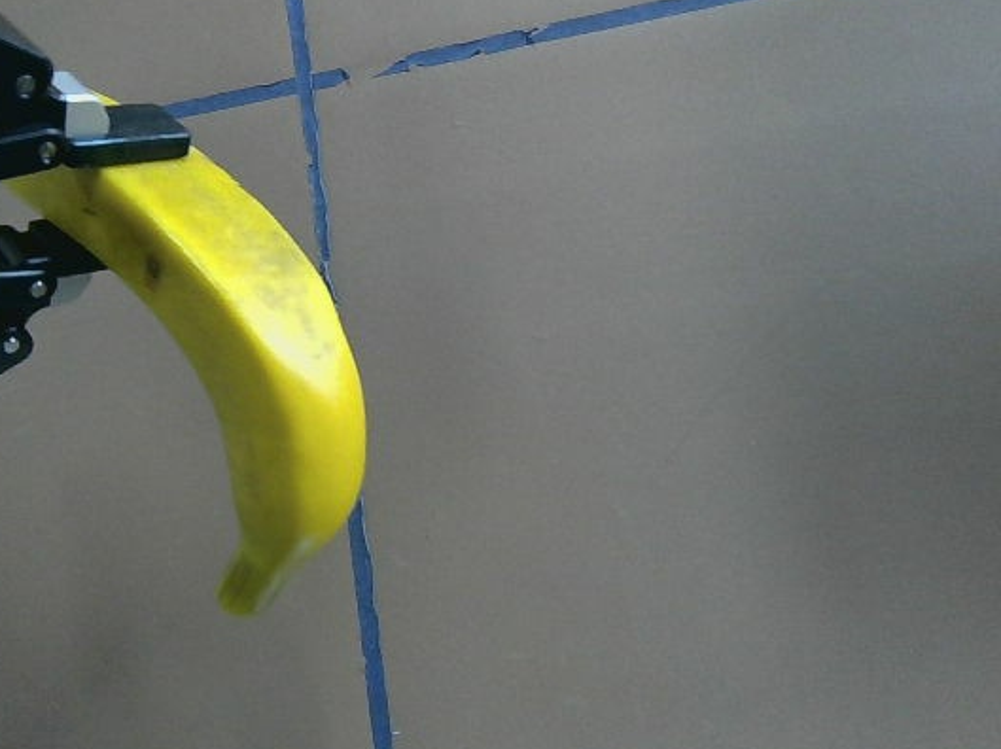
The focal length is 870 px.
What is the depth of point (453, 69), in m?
0.478
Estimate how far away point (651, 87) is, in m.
0.458
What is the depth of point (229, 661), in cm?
44.5
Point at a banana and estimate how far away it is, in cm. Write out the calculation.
Pixel: (226, 278)
Opposite edges: (131, 165), (323, 543)
Size in pixels = sqrt((323 - 131)^2 + (543 - 165)^2) = 424 px
True size ≈ 9.5 cm
Distance = focal length * true size / size in pixels = 870 * 9.5 / 424 = 19.5 cm
